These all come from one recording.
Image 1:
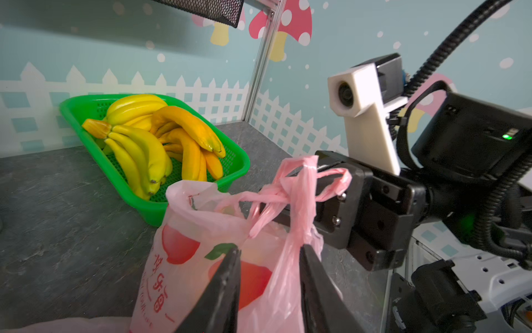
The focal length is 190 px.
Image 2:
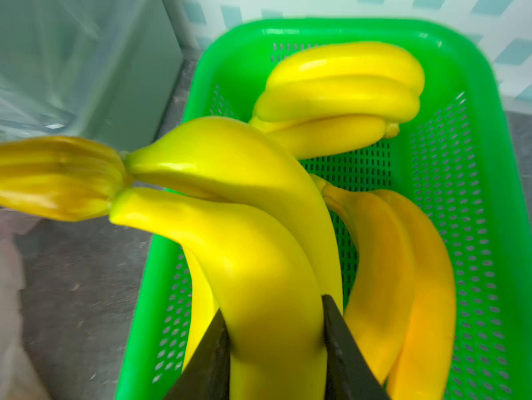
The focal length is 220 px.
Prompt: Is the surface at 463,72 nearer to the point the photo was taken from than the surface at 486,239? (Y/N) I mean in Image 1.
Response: N

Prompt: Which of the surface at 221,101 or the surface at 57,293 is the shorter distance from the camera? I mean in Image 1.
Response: The surface at 57,293 sits closer.

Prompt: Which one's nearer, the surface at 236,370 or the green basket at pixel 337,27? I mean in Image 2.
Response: The surface at 236,370 is nearer.

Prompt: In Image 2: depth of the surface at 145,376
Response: Somewhere near 162 mm.

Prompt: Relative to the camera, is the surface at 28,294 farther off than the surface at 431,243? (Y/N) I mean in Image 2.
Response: Y

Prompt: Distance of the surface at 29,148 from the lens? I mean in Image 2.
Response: 70 mm.

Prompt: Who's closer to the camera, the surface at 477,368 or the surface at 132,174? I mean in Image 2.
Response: The surface at 132,174 is nearer.

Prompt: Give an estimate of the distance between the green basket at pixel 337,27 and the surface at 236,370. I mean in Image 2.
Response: 267 mm

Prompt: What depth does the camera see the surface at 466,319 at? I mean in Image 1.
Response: I'd say 283 mm.

